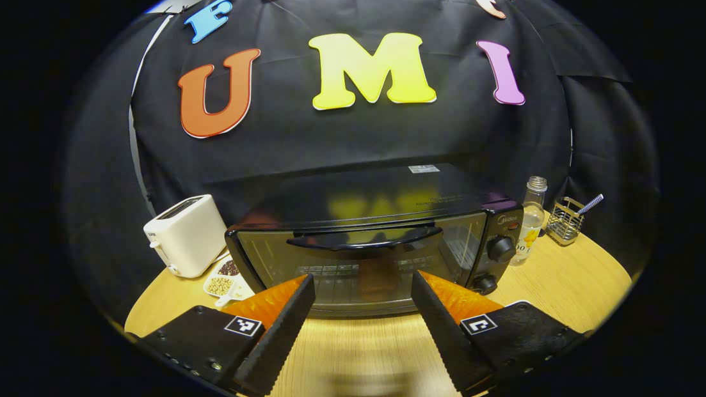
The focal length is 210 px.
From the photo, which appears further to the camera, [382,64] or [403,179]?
[382,64]

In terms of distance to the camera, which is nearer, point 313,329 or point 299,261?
point 299,261

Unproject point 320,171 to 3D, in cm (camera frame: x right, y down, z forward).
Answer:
(-7.9, -7.4, 48.2)

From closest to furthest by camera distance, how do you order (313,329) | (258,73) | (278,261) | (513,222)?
1. (513,222)
2. (278,261)
3. (313,329)
4. (258,73)

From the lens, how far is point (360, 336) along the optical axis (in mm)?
214

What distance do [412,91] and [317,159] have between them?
312mm

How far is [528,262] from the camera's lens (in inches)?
9.99

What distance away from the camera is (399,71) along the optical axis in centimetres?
42.1

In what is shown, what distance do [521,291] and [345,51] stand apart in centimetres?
69.6

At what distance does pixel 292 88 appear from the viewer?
0.425 m

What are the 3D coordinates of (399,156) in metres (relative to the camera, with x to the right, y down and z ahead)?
(0.112, -0.115, 0.481)

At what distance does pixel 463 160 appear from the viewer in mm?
485

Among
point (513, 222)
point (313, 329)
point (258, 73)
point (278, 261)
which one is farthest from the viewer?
point (258, 73)

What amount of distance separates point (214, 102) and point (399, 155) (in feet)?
1.774

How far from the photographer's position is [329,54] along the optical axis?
15.81 inches

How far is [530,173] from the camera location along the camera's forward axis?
491mm

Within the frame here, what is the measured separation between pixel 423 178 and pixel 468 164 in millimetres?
328

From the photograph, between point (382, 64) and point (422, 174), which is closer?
point (422, 174)

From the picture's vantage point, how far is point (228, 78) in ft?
1.291

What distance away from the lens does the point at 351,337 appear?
0.213 m

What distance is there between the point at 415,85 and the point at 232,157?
52.0 cm

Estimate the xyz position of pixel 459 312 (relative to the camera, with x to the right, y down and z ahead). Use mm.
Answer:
(54, 68, 80)

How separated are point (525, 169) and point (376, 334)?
0.678 metres
